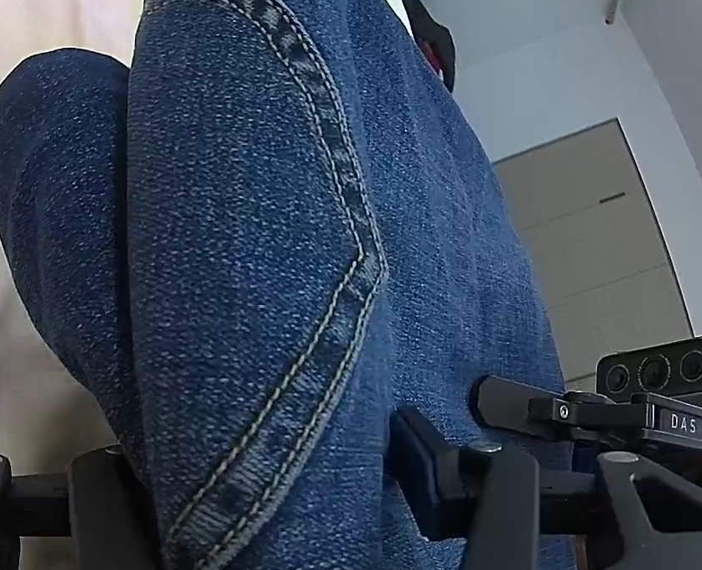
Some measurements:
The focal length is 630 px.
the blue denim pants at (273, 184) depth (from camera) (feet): 0.3
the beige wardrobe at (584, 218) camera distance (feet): 11.7
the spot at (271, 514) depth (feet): 0.3
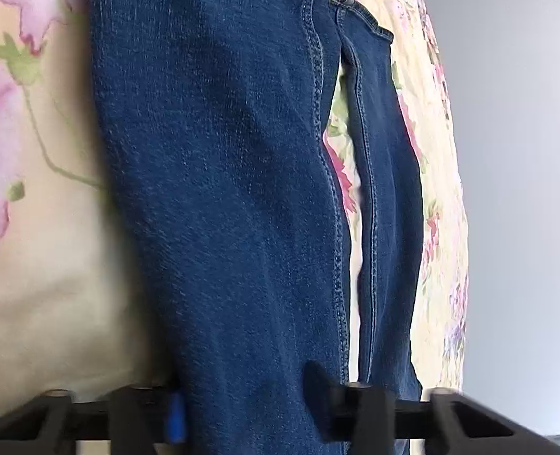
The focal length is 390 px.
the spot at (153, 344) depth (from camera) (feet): 0.4
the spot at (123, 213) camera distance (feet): 0.4
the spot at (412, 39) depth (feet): 1.9
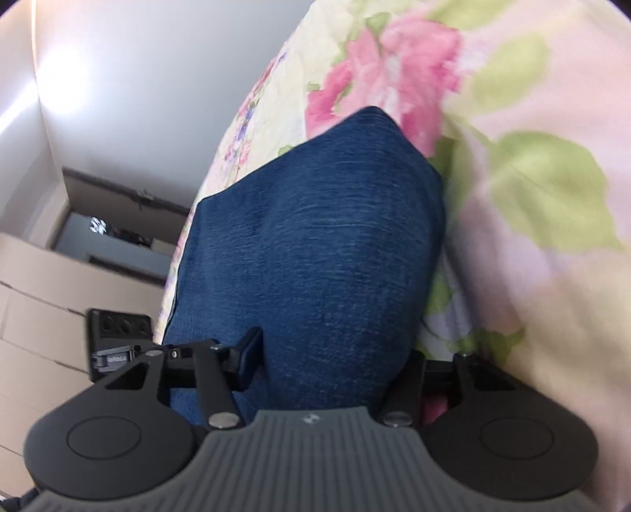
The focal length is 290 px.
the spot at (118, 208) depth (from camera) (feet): 9.4
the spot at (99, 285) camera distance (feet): 7.0
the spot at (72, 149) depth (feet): 7.5
